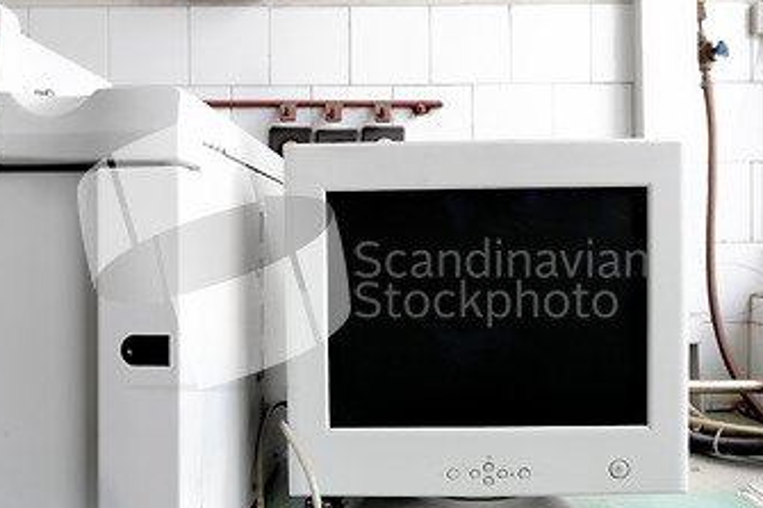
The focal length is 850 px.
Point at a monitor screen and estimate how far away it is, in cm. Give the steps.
Position in the image: (493, 308)
Edge pixels: (331, 324), (647, 297)
Span in the image = sqrt((647 - 331)^2 + (324 - 297)^2) = 317 px
Physical span: about 32.8 cm
Distance = focal length * physical span / span in the image = 850 * 32.8 / 317 = 87.9 cm
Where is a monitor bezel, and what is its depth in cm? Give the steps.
Position in the image: (495, 445)
Edge pixels: (326, 149), (641, 490)
Span in the image = sqrt((641 - 326)^2 + (490 - 149)^2) = 464 px
Physical span: about 47.2 cm
Distance = focal length * physical span / span in the image = 850 * 47.2 / 464 = 86.5 cm
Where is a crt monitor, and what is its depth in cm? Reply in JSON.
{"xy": [488, 331], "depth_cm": 87.9}
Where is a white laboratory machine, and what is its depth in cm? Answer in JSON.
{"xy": [37, 301], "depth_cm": 75.7}
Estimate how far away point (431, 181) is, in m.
0.860
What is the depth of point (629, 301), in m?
0.878
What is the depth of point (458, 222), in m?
0.876
